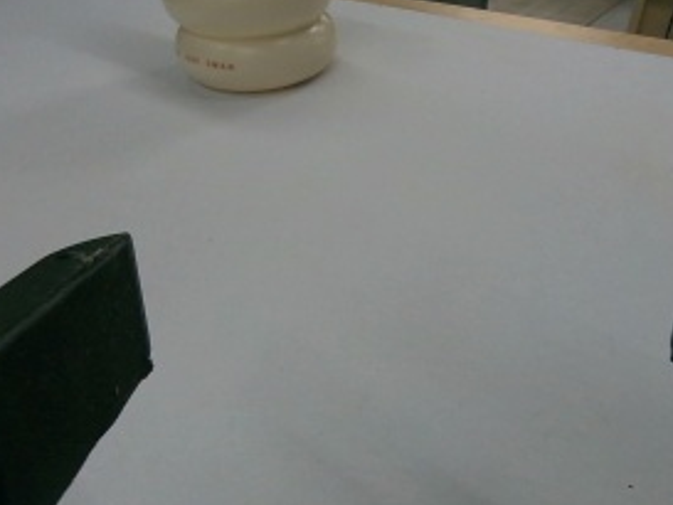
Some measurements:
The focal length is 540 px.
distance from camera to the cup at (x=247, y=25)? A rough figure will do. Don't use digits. thirty-one centimetres
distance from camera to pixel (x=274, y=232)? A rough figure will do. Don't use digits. twenty-three centimetres
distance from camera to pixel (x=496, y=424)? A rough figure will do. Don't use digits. fifteen centimetres
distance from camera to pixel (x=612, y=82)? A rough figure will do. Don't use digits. thirty-two centimetres
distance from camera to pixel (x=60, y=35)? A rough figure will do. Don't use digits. forty-four centimetres
